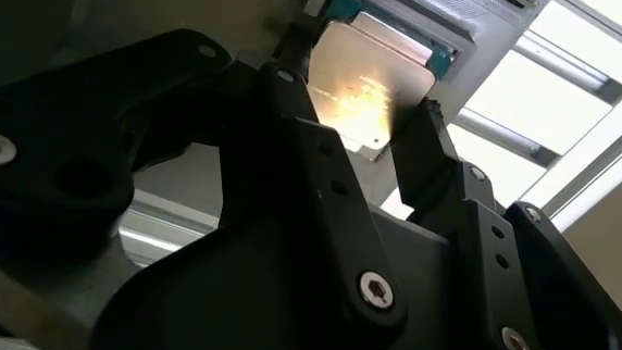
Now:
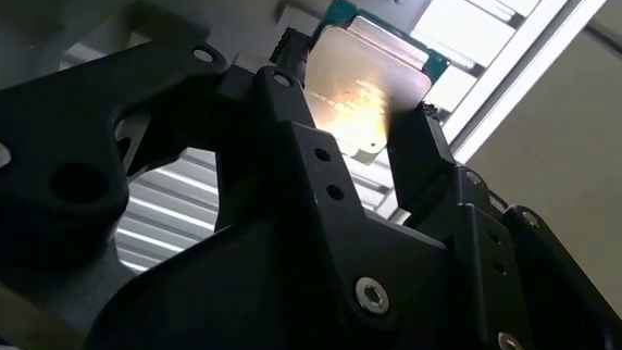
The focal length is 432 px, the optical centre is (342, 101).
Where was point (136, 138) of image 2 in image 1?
on the gripper
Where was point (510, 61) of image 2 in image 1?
[597, 145]
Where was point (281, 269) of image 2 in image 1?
on the gripper
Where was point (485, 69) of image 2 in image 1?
[560, 156]
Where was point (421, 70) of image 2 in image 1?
moved
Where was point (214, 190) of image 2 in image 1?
hidden
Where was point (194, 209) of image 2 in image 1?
hidden
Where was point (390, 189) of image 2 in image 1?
hidden
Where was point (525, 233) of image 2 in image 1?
on the gripper
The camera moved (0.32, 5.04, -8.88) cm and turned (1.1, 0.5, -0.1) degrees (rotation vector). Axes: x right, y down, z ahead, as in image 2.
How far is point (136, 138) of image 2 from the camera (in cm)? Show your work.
Same point in image 1: it moves with the camera, so can't triangulate
Depth ≈ 9.0 cm
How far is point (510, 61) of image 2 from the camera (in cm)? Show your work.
Same point in image 1: (597, 145)
Lens distortion: small
Corrected for the turn = (597, 145) rotated by (-1.1, -0.5, 0.1) degrees = (592, 154)
Shift in y = 154 − 61 = 93 px
Pixels from centre = 154 − 101 = 53 px
Depth = (focal length × move down − pixels from centre × move ahead) ÷ shift = (432 × 5.04 − 53 × (-8.88)) ÷ 93 = (2177.28 − (-470.64)) ÷ 93 = 2647.92 ÷ 93 = 28.5 cm
